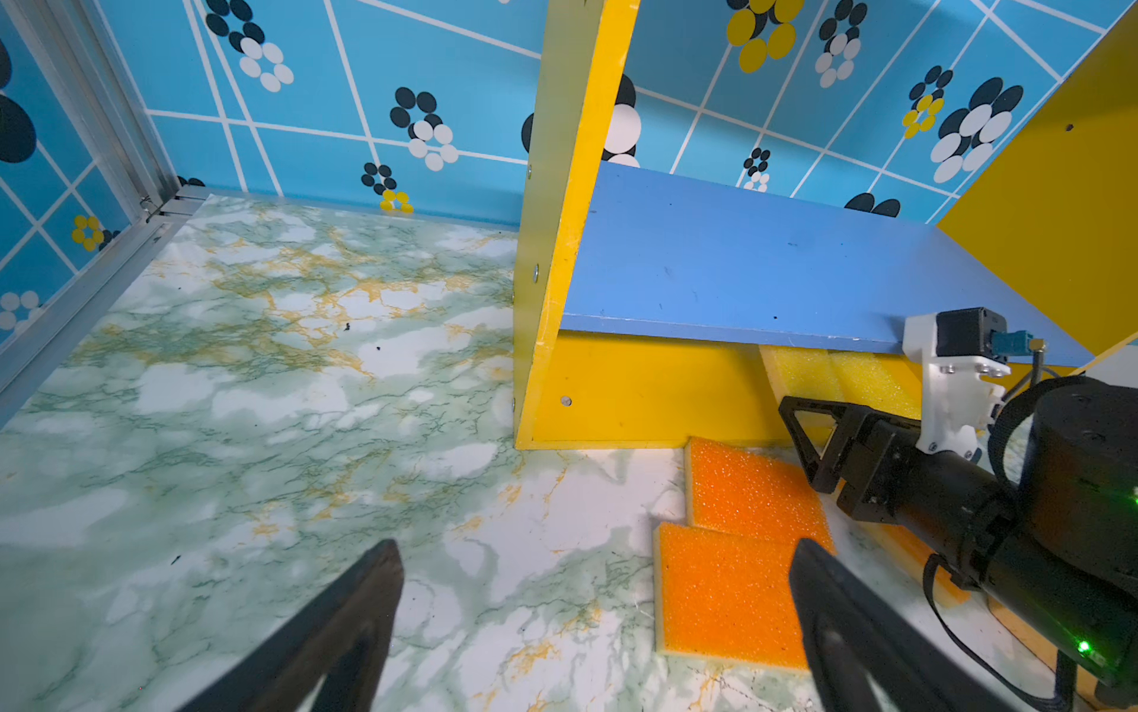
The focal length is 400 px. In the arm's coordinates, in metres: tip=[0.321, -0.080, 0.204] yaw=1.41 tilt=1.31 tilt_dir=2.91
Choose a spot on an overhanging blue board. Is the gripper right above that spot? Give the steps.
Overhanging blue board: pixel (701, 260)
Going straight down, the gripper lands at: (501, 699)
Offset right in the picture ~ 0.101 m
Offset up in the picture ~ 0.223 m
Picture right, in the arm's axes = (cos(yaw), sin(yaw)) = (cos(1.41), sin(1.41)) = (0.160, 0.987)
Picture up, in the arm's axes = (-sin(yaw), cos(yaw)) = (-0.987, 0.160)
Move = offset right * picture right + offset up * picture up = 0.101 * (0.160, 0.987) + 0.223 * (-0.987, 0.160) = (-0.204, 0.135) m
Target = tip + move = (0.321, -0.080) + (-0.204, 0.135) = (0.117, 0.055) m
Distance to move = sqrt((-0.204)**2 + 0.135**2) = 0.245 m
Lined up (within 0.02 m)? 0.245 >= 0.02, so no
